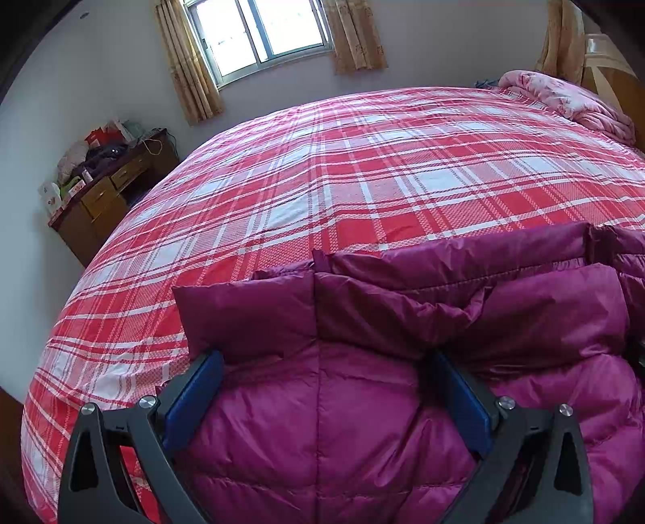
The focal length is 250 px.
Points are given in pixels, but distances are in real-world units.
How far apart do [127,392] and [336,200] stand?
260 millimetres

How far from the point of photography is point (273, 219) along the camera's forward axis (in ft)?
0.808

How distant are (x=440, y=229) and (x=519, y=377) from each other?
0.428ft

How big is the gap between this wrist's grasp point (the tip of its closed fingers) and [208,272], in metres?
0.145

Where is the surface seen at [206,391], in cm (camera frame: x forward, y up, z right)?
(8.7, -4.7, -5.0)

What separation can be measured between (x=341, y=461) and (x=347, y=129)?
495 millimetres

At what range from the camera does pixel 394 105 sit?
54.4 cm

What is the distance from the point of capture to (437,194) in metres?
0.212

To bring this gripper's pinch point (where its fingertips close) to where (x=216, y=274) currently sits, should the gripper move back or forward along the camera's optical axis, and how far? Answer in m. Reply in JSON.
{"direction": "forward", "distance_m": 0.080}

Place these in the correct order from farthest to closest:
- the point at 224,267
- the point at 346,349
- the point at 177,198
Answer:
the point at 177,198, the point at 224,267, the point at 346,349

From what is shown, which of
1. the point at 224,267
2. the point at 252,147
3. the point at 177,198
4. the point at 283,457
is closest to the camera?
the point at 283,457

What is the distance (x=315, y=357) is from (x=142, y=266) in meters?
0.292

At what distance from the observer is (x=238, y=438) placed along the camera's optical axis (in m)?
0.077

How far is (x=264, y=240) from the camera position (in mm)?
223

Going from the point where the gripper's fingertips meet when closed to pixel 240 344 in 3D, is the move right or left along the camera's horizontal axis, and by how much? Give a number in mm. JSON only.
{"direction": "left", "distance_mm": 38}

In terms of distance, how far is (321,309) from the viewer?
104 millimetres

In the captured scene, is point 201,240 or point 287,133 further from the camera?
point 287,133

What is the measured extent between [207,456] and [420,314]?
105 millimetres

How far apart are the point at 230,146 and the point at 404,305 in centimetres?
72.6

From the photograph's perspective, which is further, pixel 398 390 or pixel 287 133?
pixel 287 133

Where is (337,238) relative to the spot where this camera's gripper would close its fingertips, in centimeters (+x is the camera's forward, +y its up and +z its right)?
(6.8, 6.6, 1.0)

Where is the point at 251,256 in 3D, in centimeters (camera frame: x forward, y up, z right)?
(21.4, 1.9, -6.5)

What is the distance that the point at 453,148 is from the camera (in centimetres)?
27.3

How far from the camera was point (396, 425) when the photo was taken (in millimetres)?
78

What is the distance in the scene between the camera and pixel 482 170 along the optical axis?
224 millimetres

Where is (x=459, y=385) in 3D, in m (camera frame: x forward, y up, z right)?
(0.074, -0.039, 0.049)

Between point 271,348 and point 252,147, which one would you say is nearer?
point 271,348
